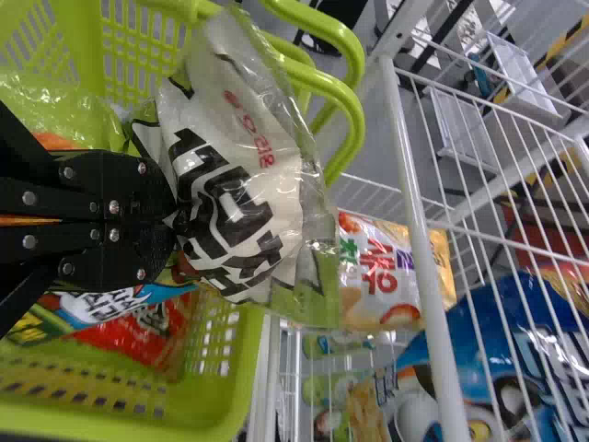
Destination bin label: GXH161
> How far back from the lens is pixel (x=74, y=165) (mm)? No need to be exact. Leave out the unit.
115
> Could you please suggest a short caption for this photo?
Robot gripper handling a snack packet
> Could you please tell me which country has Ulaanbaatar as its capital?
Ulaanbaatar is the capital of Mongolia.
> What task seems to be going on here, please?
Moving packaged snacks between baskets
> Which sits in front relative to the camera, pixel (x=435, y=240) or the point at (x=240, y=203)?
point at (x=240, y=203)
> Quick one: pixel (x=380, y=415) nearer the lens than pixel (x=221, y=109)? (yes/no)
no
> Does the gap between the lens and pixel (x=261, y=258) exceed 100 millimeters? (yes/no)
yes
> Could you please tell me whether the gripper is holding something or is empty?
The gripper is holding a shiny plastic packet.
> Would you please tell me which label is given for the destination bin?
The destination bin label is GXH161.
